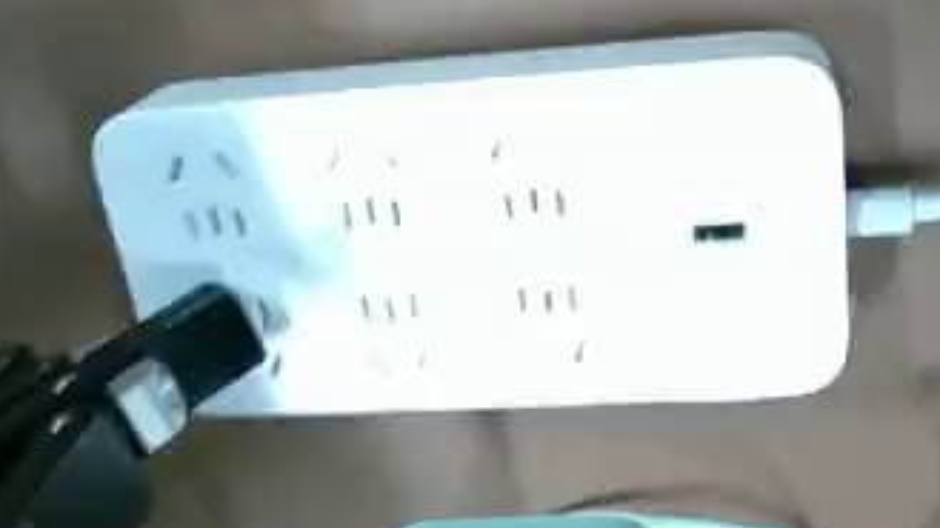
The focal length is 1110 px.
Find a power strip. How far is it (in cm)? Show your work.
Location: (604, 221)
Edge pixels: (122, 261), (843, 209)
Span in pixels = √((843 − 122)² + (261 − 209)²) = 723 px
Physical span ≈ 18.1 cm
Distance from the camera = focal length × physical span / span in pixels = 1110 × 18.1 / 723 = 27.8 cm
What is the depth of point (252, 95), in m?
0.267
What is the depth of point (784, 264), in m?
0.265
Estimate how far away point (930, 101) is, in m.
0.274
